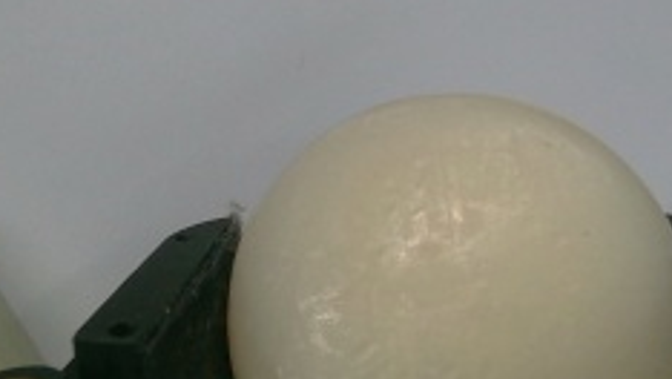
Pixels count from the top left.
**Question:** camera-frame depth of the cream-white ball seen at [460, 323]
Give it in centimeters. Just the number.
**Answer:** 7.1

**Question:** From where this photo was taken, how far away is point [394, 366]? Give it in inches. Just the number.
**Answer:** 2.8

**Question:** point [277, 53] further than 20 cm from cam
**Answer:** Yep

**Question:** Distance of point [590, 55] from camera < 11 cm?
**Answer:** Nope

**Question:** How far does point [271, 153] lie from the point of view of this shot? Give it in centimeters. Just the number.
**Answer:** 22.1

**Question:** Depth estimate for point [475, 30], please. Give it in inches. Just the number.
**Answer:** 9.5

